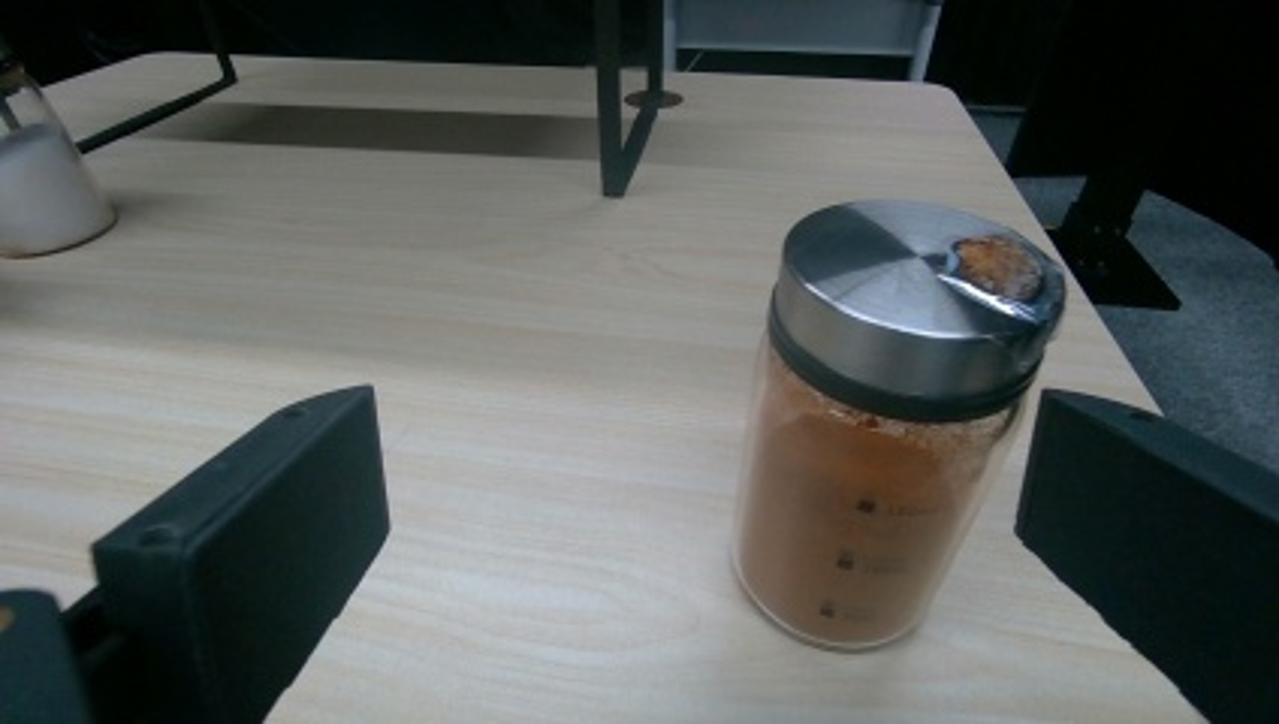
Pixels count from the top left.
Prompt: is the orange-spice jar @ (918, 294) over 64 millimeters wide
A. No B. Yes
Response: A

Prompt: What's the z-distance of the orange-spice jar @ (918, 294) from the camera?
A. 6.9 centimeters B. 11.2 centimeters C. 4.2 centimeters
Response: B

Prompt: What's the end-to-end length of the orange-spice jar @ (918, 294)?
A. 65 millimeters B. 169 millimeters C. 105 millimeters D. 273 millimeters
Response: C

